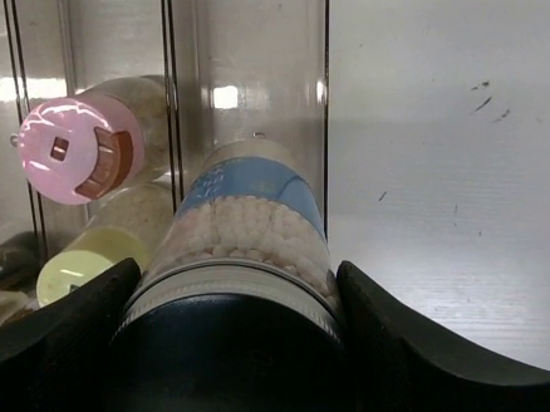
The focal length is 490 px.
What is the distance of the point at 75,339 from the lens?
3.83 inches

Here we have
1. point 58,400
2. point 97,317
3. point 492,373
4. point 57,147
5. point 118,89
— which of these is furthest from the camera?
point 118,89

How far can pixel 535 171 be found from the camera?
30.8 cm

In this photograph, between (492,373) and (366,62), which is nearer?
(492,373)

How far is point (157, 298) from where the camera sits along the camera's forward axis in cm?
10.6

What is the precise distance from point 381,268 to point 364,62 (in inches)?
5.20

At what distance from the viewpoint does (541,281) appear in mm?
327

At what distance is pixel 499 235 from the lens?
0.320 metres

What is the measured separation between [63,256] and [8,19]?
174 mm

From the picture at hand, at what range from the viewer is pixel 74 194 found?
210mm

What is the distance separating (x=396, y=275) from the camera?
1.082 ft

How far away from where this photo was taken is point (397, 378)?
85mm

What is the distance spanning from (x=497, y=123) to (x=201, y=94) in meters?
0.182

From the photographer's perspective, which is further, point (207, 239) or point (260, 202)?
point (260, 202)

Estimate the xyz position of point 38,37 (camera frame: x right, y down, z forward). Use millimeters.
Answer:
(-148, -105, 300)

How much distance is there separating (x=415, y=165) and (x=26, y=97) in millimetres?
251

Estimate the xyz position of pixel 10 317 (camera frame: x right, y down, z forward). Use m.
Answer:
(-0.154, 0.065, 0.279)

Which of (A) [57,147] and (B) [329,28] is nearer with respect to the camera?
(A) [57,147]

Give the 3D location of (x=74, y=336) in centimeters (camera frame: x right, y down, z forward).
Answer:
(-4.0, 2.6, 9.6)

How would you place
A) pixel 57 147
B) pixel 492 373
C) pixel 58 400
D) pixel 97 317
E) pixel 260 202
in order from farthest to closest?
pixel 57 147 > pixel 260 202 > pixel 97 317 > pixel 58 400 > pixel 492 373

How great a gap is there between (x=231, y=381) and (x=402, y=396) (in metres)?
0.038

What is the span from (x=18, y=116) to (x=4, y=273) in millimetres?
103

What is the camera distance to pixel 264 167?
0.599 ft
